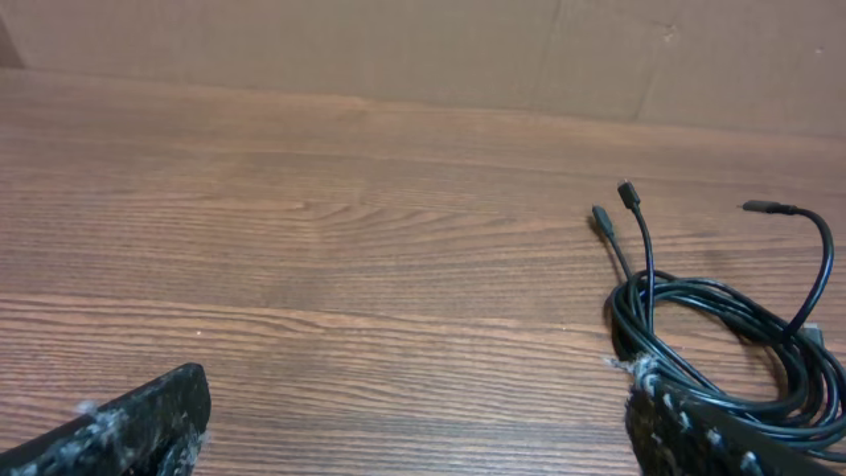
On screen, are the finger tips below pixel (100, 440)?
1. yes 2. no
2.

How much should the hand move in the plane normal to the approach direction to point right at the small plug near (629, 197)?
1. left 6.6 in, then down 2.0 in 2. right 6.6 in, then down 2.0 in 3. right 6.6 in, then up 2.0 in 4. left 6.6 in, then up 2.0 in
2.

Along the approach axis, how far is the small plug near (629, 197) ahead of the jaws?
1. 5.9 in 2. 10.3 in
2.

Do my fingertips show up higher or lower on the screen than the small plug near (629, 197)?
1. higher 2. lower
2.

